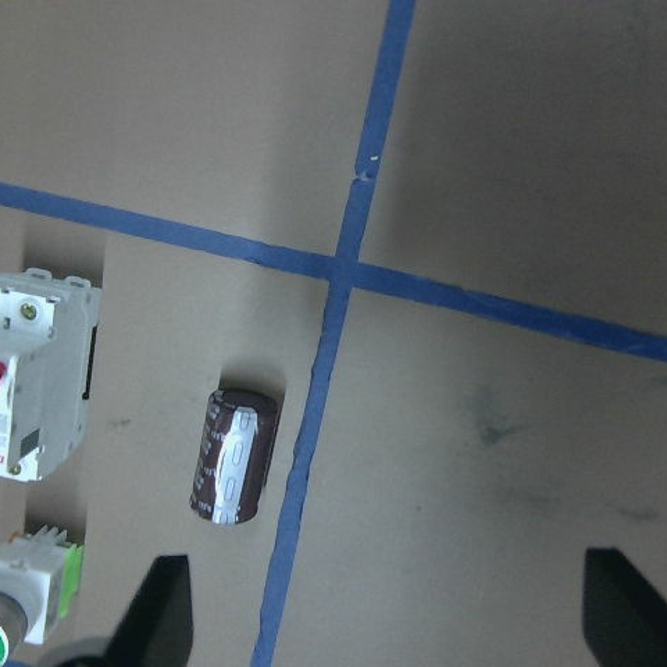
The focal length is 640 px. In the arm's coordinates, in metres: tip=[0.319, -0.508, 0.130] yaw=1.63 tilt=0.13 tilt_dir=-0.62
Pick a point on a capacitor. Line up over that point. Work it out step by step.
Capacitor: at (242, 417)
Where the gripper would land: (384, 404)
Offset right in the picture ~ -0.057 m
Offset up in the picture ~ 0.002 m
Picture right, in the arm's axes = (cos(yaw), sin(yaw)) = (cos(1.63), sin(1.63)) = (-0.059, 0.998)
Picture up, in the arm's axes = (-sin(yaw), cos(yaw)) = (-0.998, -0.059)
Move = offset right * picture right + offset up * picture up = -0.057 * (-0.059, 0.998) + 0.002 * (-0.998, -0.059) = (0.001, -0.057) m
Goal = tip + move = (0.319, -0.508) + (0.001, -0.057) = (0.320, -0.565) m
Distance to move = sqrt(0.001**2 + (-0.057)**2) = 0.057 m
Lined up before moving (within 0.02 m)? 0.057 >= 0.02, so no
